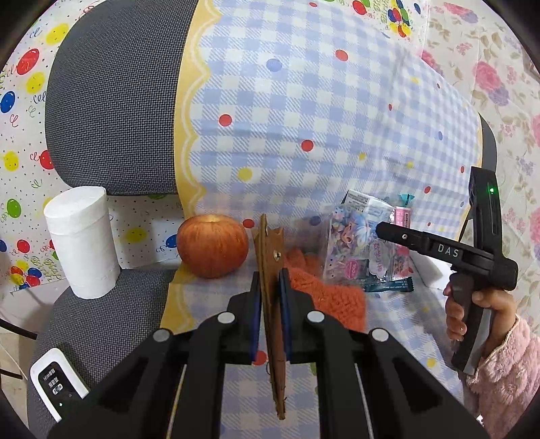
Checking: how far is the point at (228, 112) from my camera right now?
16.7 centimetres from the camera.
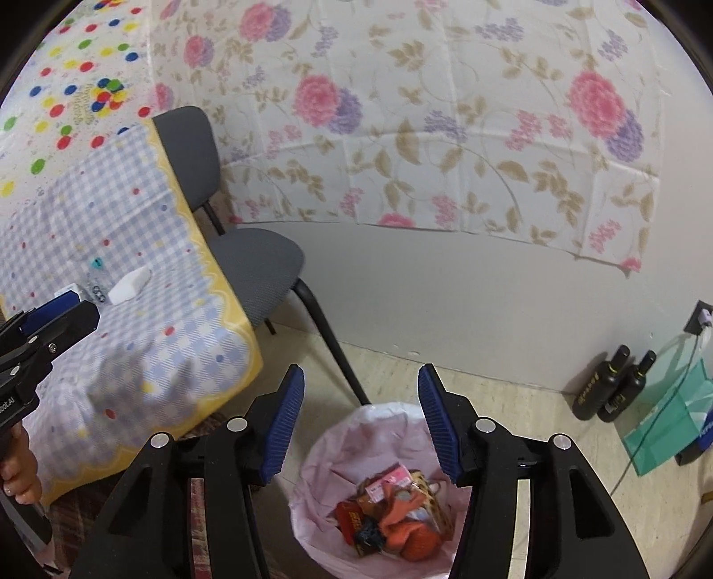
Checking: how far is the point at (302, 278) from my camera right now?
75.9 centimetres from the camera.
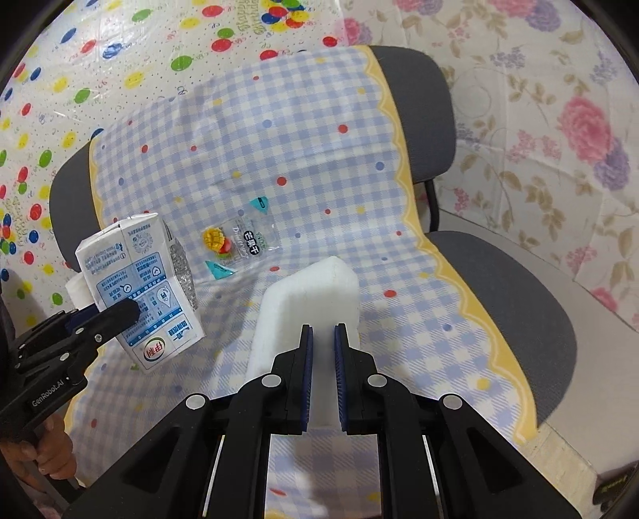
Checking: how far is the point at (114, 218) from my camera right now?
33.0 centimetres from the camera.
